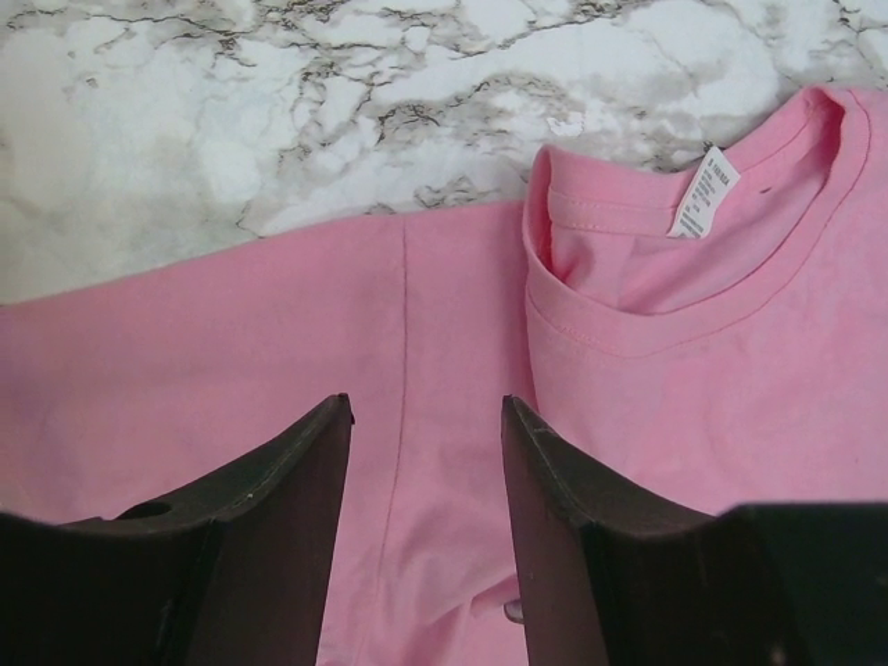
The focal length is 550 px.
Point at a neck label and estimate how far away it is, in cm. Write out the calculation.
Location: (704, 194)
Edges: (685, 237), (726, 157)
Apparent size = sqrt((726 - 685)**2 + (237 - 157)**2) = 90 px
Real size ~ 3.7 cm
Depth = focal length * real size / apparent size = 550 * 3.7 / 90 = 22.6 cm
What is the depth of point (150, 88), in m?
0.199
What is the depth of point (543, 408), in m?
0.226
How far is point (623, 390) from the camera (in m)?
0.228
